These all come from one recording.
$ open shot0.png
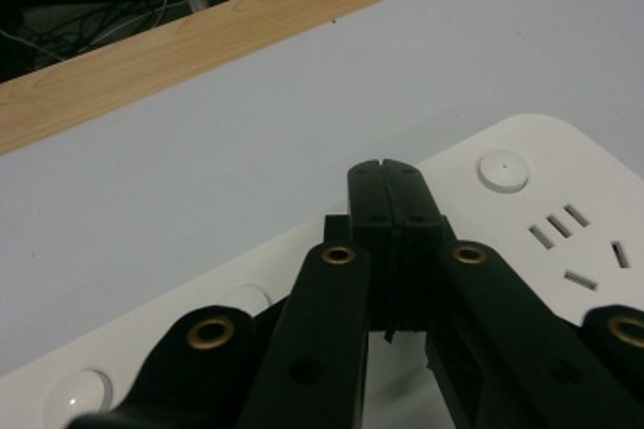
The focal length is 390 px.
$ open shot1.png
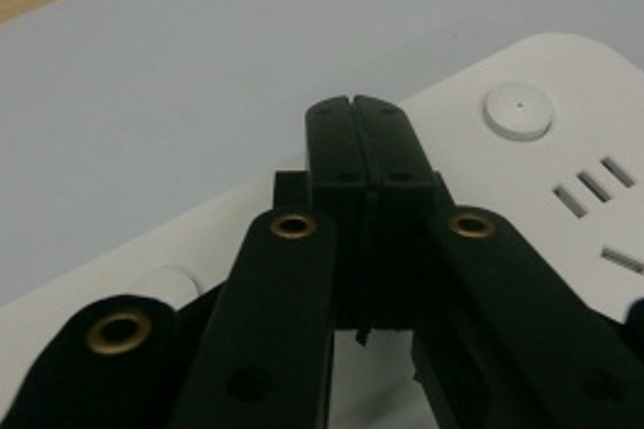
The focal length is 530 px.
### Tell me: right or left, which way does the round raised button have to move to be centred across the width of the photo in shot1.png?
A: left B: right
A: left

